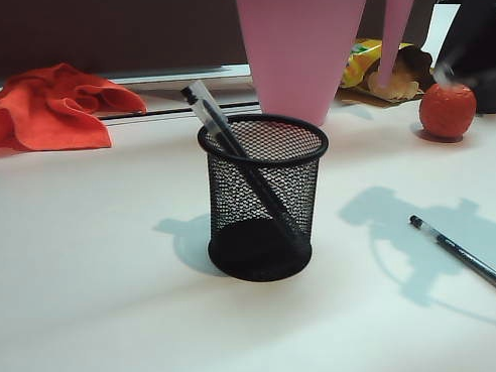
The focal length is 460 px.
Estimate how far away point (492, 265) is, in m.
0.380
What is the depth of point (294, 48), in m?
0.527
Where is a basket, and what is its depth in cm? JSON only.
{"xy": [264, 199], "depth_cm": 30.6}
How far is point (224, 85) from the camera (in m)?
0.719
